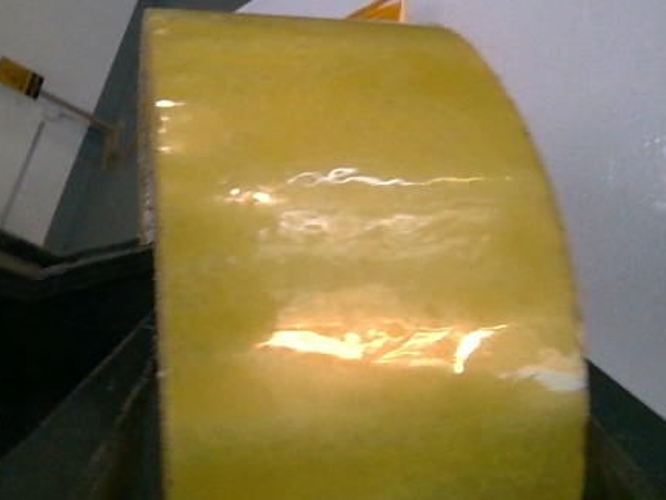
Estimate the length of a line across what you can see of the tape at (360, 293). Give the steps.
Actual span ≈ 4.7 cm
Edges: (156, 274), (571, 274)
Apparent span = 571 - 156 = 415 px
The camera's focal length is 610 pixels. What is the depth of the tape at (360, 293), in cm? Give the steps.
Depth = focal length · actual span / apparent span = 610 · 4.7 / 415 = 6.9 cm
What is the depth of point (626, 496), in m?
0.063
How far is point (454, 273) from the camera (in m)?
0.068
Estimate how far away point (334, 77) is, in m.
0.077
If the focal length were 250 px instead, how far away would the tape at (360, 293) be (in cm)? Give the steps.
Depth = focal length · actual span / apparent span = 250 · 4.7 / 415 = 2.8 cm
